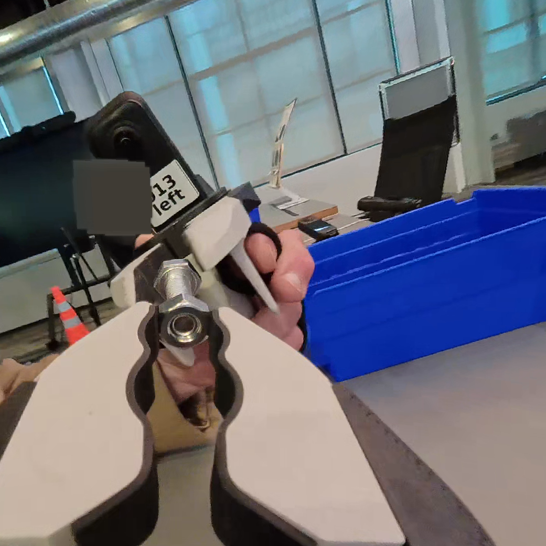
Of the two, the spot at pixel <33, 187> and the spot at pixel <202, 320>, the farther is the spot at pixel <33, 187>.
The spot at pixel <503, 379> appears at a camera distance of 38.1 centimeters.
The distance of the spot at pixel <147, 317> from the spot at pixel <396, 59> is about 583.3 centimeters.
The depth of the spot at pixel <131, 324> is 10.9 centimeters.
As the crow flies, the spot at pixel <202, 320> to the spot at pixel <44, 115> is 553.5 centimeters.
